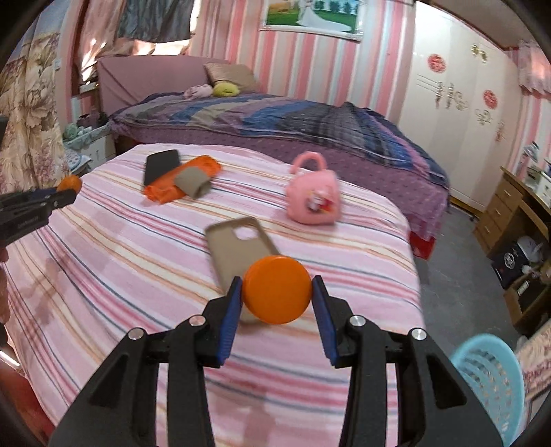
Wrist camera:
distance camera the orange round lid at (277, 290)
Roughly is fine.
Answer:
It's 0.11 m away.
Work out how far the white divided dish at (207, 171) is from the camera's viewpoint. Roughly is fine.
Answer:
This image doesn't seem to have a white divided dish in it.
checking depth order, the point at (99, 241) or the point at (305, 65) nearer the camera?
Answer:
The point at (99, 241), I think.
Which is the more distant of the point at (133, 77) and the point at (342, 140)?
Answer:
The point at (133, 77), it's more distant.
